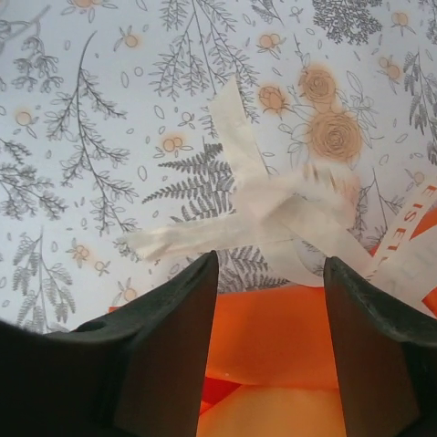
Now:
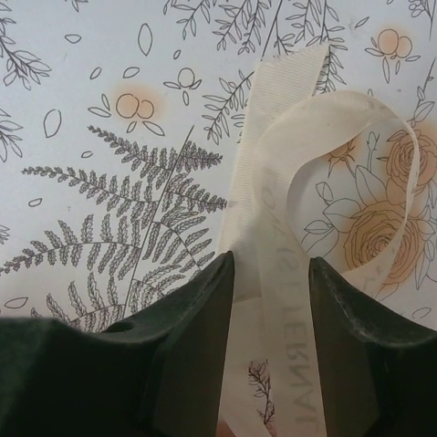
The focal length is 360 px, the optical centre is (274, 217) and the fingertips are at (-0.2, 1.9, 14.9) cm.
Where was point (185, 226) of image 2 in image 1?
[229, 185]
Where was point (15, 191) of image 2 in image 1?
[144, 213]
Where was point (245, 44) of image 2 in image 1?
[202, 85]
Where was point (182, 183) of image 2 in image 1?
[214, 166]
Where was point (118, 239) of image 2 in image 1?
[202, 210]
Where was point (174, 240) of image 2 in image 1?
[228, 195]
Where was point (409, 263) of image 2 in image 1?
[356, 137]
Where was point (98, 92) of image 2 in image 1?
[153, 147]
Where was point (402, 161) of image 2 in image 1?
[314, 90]
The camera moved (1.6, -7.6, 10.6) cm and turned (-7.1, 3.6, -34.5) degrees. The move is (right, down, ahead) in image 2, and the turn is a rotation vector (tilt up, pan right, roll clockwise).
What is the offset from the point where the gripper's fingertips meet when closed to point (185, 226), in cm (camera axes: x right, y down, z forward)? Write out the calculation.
Same point in image 1: (229, 185)
Lens distortion: small
Corrected for the turn = (229, 185) rotated by (7.1, -3.6, 34.5) degrees = (246, 114)
Parallax in y = 114 - 226 = -112 px
Pixels from centre = 114 - 217 = -103 px
Depth = (focal length * move down - pixels from centre * move ahead) / parallax = (360 * (-7.6) - (-103) * 10.6) / (-112) = (-2736 - (-1091.8)) / (-112) = -1644.2 / (-112) = 14.7 cm
Right of the camera = (x - centre x) * depth / focal length = (185 - 274) * 14.7 / 360 = -3.6 cm
Down from the camera = (y - centre y) * depth / focal length = (226 - 217) * 14.7 / 360 = 0.4 cm
Offset = (right, down, depth) - fingertips = (-3.6, 0.4, 14.7) - (-0.2, 1.9, 14.9) = (-3.4, -1.5, -0.2) cm
Is that point where the fingertips would close? maybe
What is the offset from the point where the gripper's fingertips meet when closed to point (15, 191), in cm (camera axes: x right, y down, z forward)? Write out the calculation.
Same point in image 1: (144, 213)
Lens distortion: small
Corrected for the turn = (144, 213) rotated by (7.1, -3.6, 34.5) degrees = (156, 87)
Parallax in x = 156 - 15 = 141 px
Pixels from centre = 156 - 274 = -118 px
Depth = (focal length * move right - pixels from centre * move ahead) / parallax = (360 * 1.6 - (-118) * 10.6) / 141 = (576 - (-1250.8)) / 141 = 1826.8 / 141 = 13.0 cm
Right of the camera ~ -9.5 cm
Down from the camera ~ -1.0 cm
Offset = (right, down, depth) - fingertips = (-9.5, -1.0, 13.0) - (-0.2, 1.9, 14.9) = (-9.3, -2.9, -1.9) cm
Is that point where the fingertips would close? no
